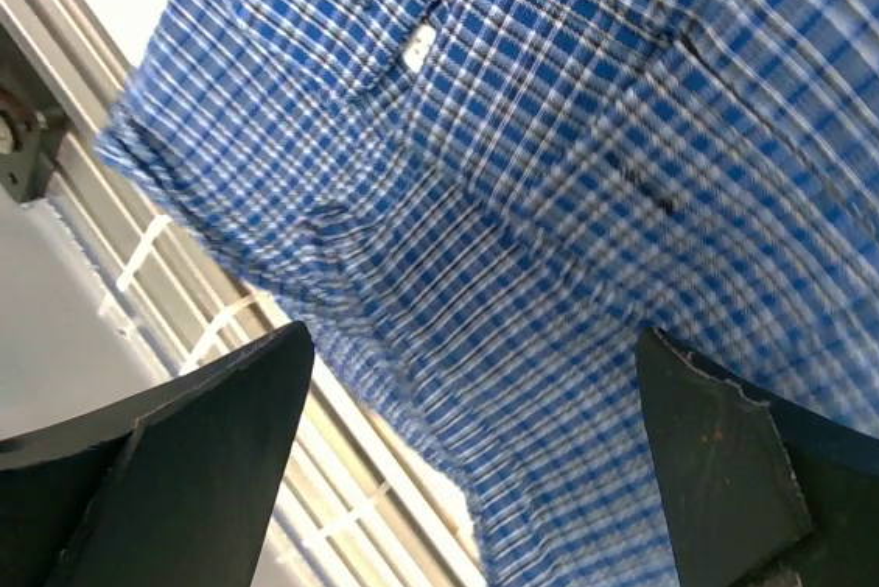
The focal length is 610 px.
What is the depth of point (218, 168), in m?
0.192
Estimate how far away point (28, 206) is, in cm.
31.4
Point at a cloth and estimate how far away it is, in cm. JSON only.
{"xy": [696, 112], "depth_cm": 13.3}
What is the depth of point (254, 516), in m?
0.117
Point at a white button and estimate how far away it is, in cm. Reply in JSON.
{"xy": [420, 42], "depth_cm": 16.2}
